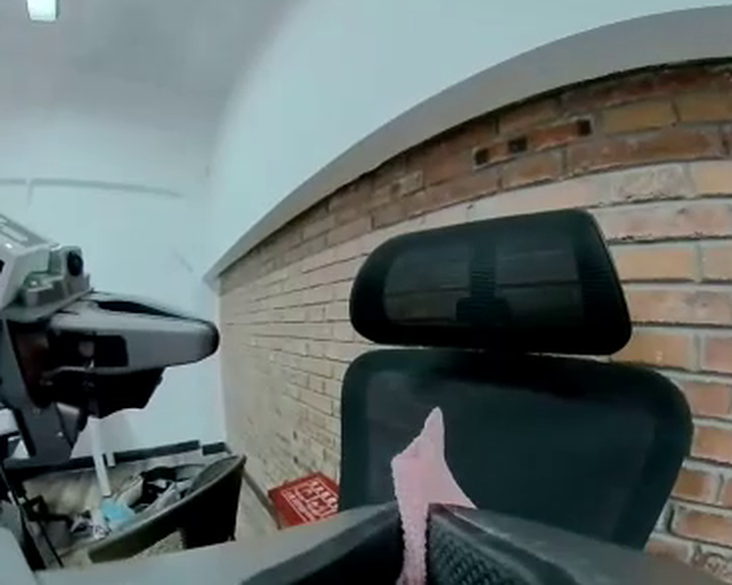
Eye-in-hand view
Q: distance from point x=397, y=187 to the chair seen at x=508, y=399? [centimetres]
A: 68 centimetres
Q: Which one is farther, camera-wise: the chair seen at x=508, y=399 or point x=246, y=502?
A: point x=246, y=502
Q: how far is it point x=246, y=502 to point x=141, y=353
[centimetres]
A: 212 centimetres
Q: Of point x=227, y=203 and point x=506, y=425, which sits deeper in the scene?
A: point x=227, y=203
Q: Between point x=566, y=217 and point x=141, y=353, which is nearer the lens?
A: point x=141, y=353
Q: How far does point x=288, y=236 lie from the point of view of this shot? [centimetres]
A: 152 centimetres
